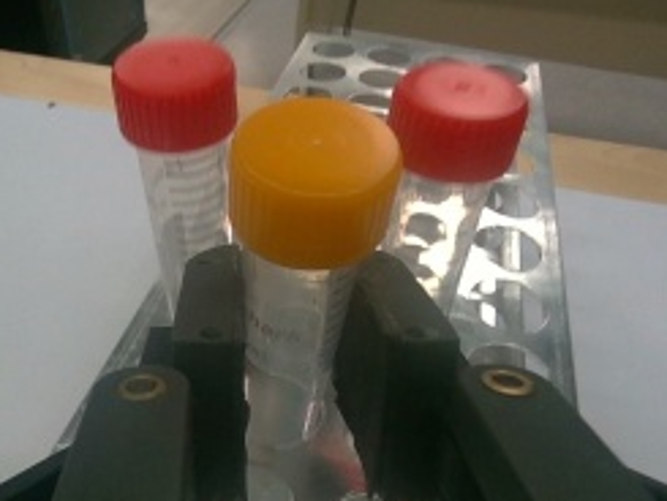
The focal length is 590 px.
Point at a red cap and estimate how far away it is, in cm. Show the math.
Location: (172, 74)
Edges: (115, 95), (235, 95)
Apparent span = 235 - 115 = 120 px
Physical span ≈ 2.0 cm
Depth = focal length * physical span / apparent span = 590 * 2.0 / 120 = 9.8 cm
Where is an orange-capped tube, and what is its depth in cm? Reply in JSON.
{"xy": [314, 159], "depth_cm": 6.1}
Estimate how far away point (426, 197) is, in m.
0.095
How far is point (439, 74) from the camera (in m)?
0.094
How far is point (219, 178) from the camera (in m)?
0.107
